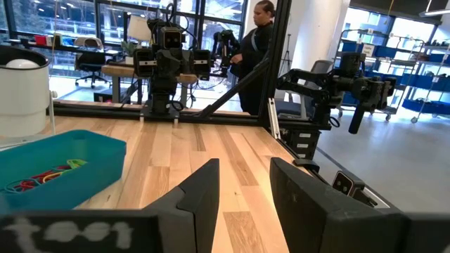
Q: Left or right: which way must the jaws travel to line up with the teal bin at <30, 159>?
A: Left
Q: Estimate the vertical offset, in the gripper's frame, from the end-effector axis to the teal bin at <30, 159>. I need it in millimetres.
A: Down 121mm
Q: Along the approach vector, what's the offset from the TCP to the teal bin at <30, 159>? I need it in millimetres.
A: About 239mm
